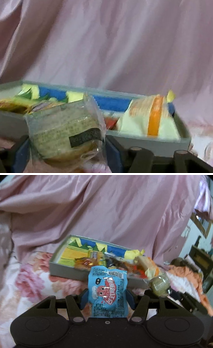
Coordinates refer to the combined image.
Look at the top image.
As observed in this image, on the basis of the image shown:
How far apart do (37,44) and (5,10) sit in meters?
0.142

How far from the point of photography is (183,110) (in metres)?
0.552

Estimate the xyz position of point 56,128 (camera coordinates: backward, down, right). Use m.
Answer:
(-0.123, 0.026, -0.030)

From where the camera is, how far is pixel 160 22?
479 millimetres

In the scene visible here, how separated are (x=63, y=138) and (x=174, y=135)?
0.144 meters

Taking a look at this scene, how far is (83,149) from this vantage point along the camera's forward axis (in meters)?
0.120

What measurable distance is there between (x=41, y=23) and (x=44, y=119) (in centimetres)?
43.6

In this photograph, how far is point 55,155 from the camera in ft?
0.376

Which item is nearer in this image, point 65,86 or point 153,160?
point 153,160

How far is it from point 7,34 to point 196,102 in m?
0.521

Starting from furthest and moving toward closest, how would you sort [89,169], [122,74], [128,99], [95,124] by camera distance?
[122,74] > [128,99] > [89,169] > [95,124]

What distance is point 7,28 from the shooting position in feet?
1.334

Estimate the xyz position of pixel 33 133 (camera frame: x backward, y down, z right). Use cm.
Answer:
(-12.0, 2.9, -4.4)

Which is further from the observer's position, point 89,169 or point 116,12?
point 116,12

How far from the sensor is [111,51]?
0.495 metres

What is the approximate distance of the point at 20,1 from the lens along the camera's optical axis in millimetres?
416

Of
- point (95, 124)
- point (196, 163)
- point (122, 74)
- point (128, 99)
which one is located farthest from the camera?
point (122, 74)

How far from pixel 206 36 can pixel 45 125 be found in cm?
54.9

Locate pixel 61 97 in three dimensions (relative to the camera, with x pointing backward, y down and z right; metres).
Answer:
(-0.467, 0.026, -0.102)

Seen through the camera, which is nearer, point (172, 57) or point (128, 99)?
point (128, 99)

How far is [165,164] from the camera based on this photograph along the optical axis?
8.8 cm

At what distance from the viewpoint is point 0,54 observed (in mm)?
437

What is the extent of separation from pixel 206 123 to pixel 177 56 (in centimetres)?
20.2
